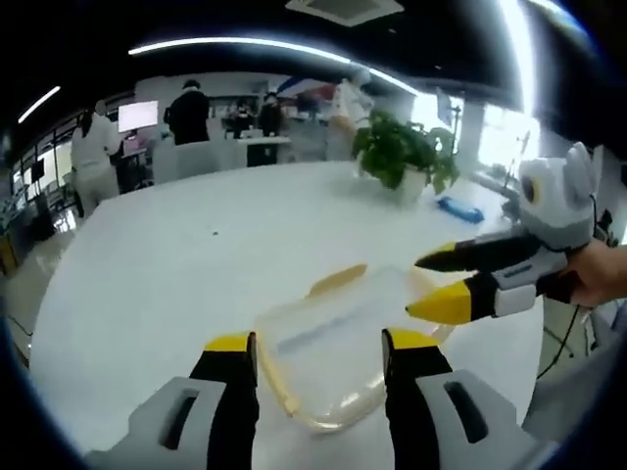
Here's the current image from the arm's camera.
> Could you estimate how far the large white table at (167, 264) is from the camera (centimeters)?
28.4
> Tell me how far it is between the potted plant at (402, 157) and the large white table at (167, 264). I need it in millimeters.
629
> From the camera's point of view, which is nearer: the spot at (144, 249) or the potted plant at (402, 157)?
spot at (144, 249)
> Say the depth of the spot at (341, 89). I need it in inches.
44.3
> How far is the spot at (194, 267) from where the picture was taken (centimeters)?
29.0
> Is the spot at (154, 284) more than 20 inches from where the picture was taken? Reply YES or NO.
NO.
